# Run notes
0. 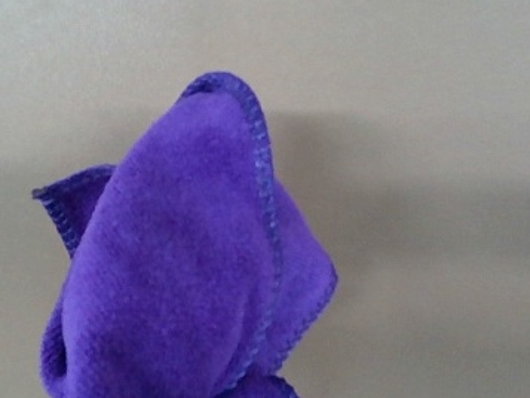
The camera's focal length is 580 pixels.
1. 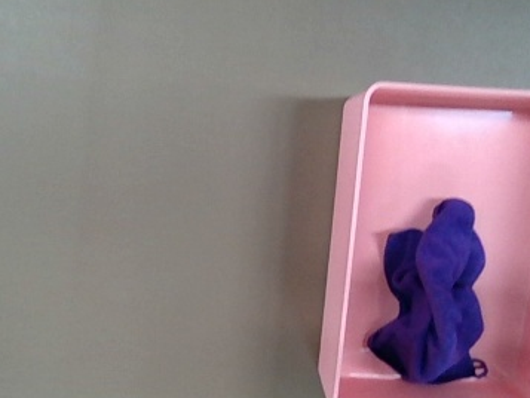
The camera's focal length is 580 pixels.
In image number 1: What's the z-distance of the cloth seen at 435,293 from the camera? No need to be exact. 57 cm
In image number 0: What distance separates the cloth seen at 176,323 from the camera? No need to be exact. 13 cm
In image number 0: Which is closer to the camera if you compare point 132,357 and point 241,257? Point 132,357
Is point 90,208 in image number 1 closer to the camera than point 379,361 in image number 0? No
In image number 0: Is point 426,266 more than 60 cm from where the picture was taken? No
